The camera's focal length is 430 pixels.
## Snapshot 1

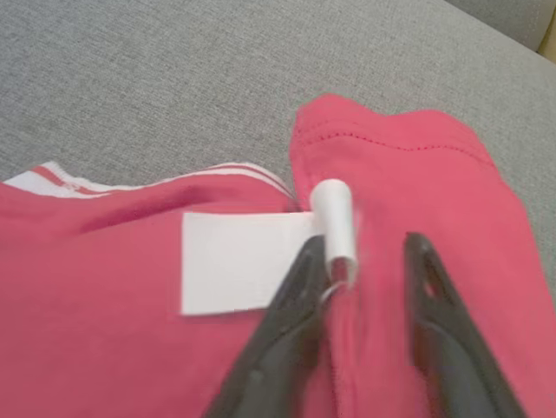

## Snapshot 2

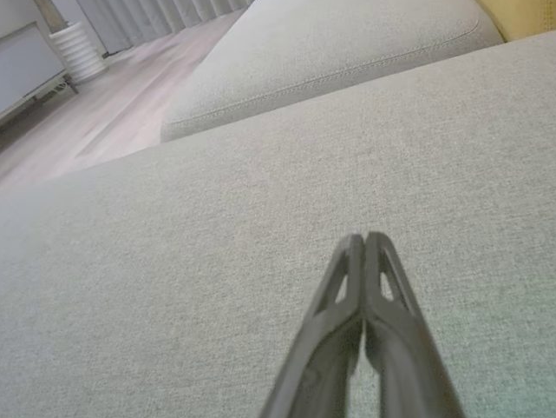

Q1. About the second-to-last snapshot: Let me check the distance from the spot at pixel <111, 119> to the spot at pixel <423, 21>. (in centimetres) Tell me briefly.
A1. About 20.0 cm apart.

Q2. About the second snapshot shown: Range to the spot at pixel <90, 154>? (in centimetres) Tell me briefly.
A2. Maybe 196.3 cm.

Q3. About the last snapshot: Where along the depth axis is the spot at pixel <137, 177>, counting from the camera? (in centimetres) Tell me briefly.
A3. Its depth is about 43.3 cm.

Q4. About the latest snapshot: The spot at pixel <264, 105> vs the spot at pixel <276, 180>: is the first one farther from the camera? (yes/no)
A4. Yes

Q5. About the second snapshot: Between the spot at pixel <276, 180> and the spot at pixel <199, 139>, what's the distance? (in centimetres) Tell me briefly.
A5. approx 18.4 cm

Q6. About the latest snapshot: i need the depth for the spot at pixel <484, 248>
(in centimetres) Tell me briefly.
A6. 18.7 cm or so.

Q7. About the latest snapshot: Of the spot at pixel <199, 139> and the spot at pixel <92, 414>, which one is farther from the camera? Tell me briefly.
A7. It would be the spot at pixel <199, 139>.

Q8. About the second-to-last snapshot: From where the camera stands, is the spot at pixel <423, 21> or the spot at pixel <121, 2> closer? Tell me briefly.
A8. The spot at pixel <121, 2> sits closer.

